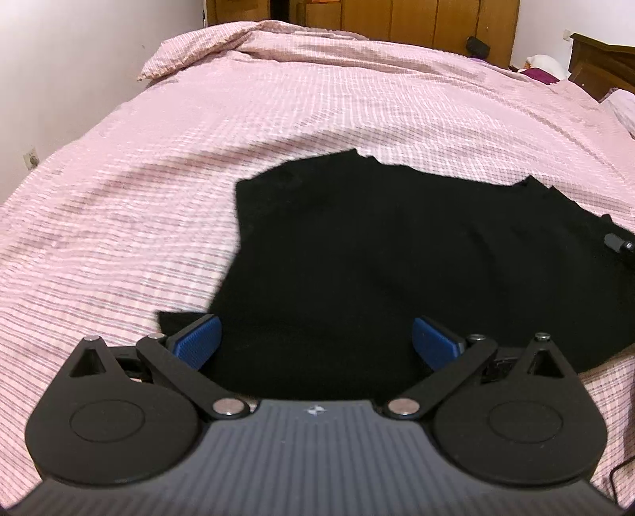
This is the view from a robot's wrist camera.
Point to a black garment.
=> column 397, row 254
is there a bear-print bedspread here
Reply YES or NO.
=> NO
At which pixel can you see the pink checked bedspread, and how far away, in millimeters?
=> column 158, row 179, 290 mm
